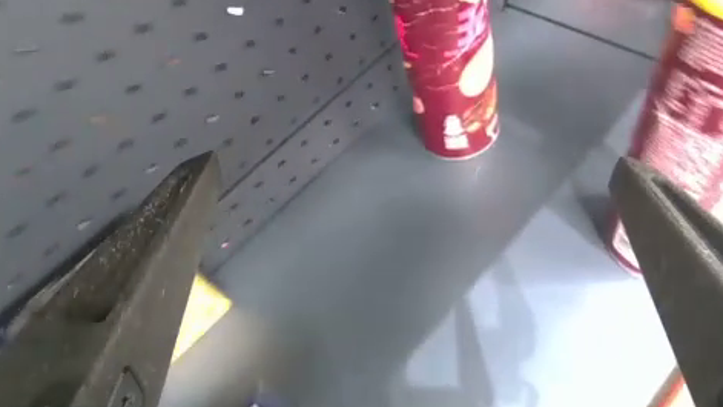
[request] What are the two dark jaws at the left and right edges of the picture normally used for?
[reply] Gripping and picking up objects
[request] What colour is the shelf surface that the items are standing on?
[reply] Grey
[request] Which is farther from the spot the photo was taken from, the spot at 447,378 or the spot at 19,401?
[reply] the spot at 447,378
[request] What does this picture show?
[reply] Two dark gripper jaws reach towards a grey shelf with a perforated panel, where two dark red cylindrical containers stand and a yellow object is partly hidden behind the left jaw.
